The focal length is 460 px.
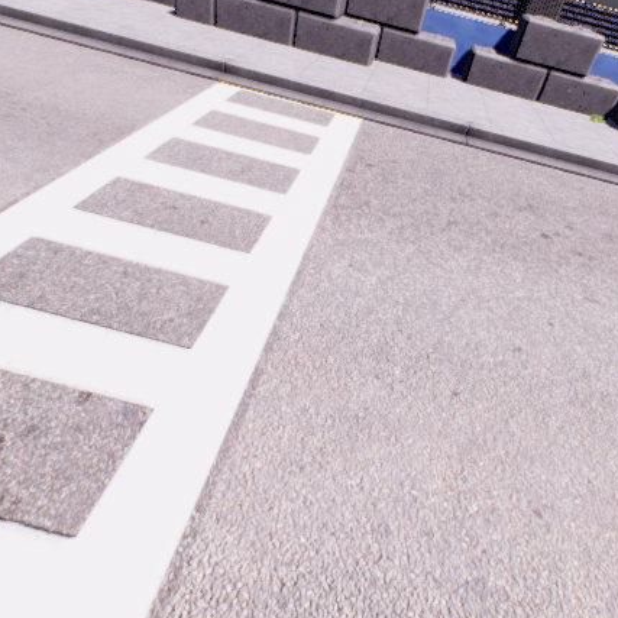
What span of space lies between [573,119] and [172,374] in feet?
38.1

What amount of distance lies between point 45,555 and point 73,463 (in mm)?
495

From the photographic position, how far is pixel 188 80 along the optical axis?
8.58 metres

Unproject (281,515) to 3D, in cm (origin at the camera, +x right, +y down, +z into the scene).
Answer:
(-14, 121, 293)

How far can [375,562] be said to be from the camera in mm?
2797

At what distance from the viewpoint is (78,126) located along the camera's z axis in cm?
638

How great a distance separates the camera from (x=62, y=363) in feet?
11.6

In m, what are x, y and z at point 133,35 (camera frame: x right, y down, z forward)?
(-3.47, -5.52, 9.20)

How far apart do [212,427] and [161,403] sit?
403mm

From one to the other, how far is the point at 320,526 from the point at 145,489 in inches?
41.3

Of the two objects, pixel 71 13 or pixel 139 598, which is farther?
pixel 71 13

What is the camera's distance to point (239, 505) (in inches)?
116

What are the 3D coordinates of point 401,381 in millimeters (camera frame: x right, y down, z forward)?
(781, 579, 3824)

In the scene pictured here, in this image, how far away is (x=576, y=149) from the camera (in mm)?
8567

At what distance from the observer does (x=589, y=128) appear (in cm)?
1019

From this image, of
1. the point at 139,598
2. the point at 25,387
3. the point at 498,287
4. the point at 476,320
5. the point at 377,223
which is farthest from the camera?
the point at 377,223

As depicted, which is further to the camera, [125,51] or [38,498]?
[125,51]

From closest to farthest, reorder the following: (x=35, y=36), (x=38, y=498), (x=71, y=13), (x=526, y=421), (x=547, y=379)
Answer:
(x=38, y=498)
(x=526, y=421)
(x=547, y=379)
(x=35, y=36)
(x=71, y=13)

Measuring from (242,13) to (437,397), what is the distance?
10.9m

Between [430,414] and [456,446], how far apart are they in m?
0.30

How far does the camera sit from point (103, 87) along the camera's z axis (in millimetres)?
7593

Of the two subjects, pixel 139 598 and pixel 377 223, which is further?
pixel 377 223

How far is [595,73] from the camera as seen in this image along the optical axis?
11296 mm
